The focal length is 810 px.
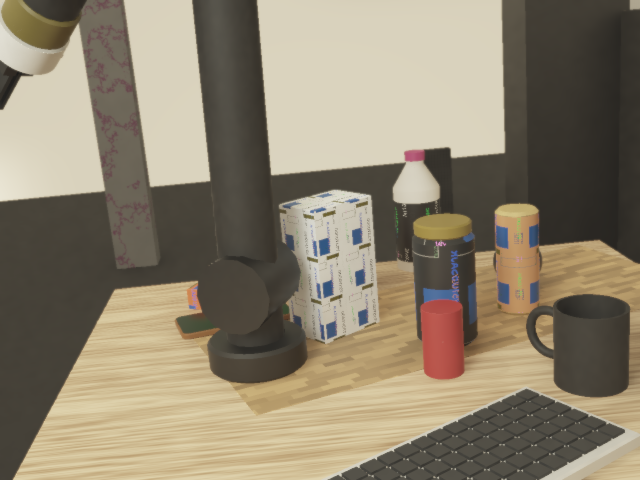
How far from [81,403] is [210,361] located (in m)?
0.146

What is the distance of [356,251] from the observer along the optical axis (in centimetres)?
99.1

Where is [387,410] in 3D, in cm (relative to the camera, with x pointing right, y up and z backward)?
(6.7, -17.0, -80.8)

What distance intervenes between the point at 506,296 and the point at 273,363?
1.049ft

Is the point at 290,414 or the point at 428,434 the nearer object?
the point at 428,434

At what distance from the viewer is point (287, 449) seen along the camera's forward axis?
2.465 feet

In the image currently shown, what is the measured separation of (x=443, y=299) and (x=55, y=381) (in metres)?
1.947

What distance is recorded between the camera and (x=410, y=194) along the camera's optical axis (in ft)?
3.913

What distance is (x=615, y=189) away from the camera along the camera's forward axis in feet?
10.192

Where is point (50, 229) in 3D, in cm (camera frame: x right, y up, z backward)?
(-152.1, 5.9, -456.7)

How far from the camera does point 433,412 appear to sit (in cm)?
79.7

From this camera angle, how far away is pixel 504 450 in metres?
0.687

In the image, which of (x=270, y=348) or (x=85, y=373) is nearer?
(x=270, y=348)

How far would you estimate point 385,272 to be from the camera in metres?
1.235

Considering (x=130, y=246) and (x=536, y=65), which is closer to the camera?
(x=536, y=65)

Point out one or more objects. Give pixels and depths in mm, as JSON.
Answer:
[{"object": "bottle", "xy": [412, 203], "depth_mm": 1196}, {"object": "can", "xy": [517, 258], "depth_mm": 996}]

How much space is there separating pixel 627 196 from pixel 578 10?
2.329ft

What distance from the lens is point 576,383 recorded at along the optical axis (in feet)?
2.634
